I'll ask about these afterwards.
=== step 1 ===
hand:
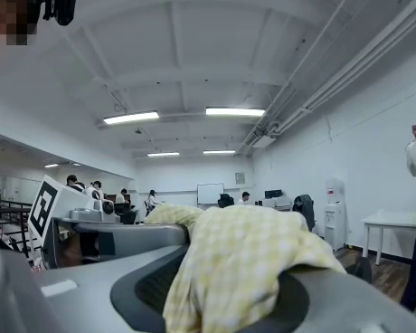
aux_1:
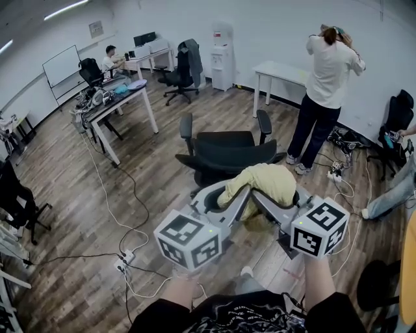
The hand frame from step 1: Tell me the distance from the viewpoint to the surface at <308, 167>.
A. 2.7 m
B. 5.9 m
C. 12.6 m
A. 2.7 m

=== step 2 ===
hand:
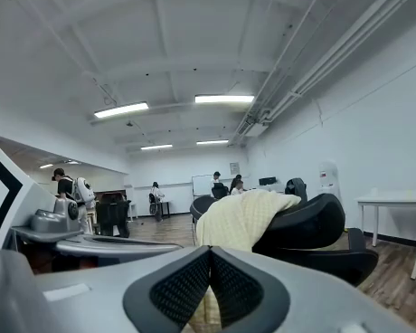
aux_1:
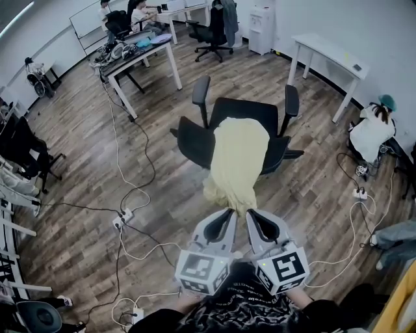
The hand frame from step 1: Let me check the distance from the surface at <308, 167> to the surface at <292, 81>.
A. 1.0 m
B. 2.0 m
B. 2.0 m

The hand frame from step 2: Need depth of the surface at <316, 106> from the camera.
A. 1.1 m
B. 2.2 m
B. 2.2 m

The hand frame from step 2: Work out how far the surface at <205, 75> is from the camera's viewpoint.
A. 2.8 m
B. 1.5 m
A. 2.8 m

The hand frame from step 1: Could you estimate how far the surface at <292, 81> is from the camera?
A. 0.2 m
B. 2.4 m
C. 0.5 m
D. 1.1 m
B. 2.4 m

